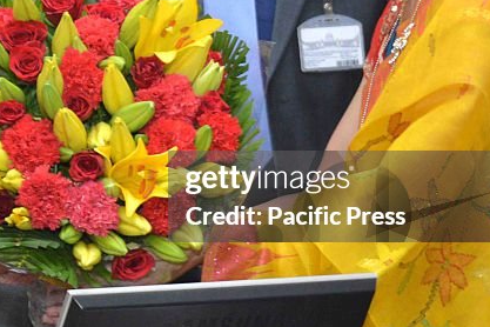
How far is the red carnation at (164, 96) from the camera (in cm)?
311.2
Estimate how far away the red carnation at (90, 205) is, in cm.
306.7
